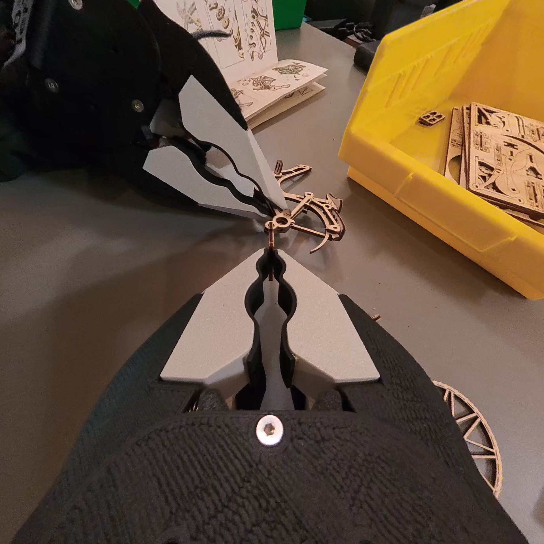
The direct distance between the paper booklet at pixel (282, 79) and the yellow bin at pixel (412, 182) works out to 22.5 cm.
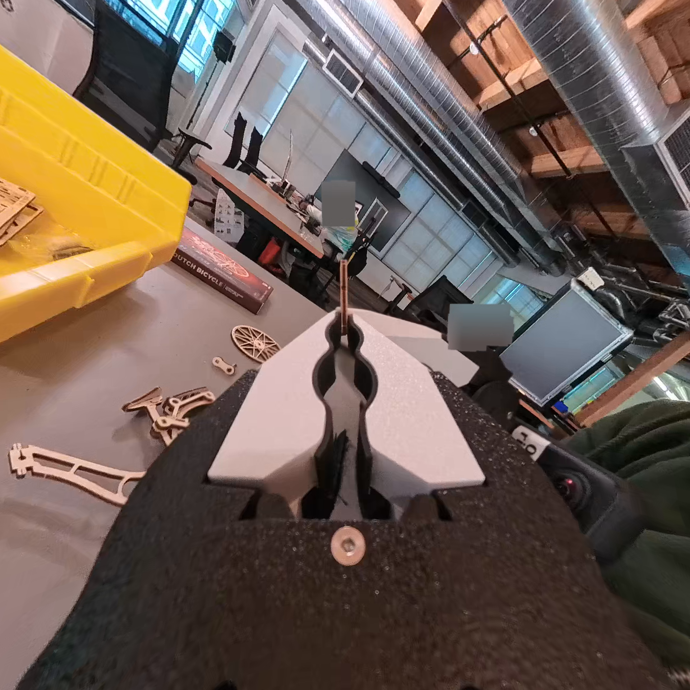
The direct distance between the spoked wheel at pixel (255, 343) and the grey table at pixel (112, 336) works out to 13.7 cm.
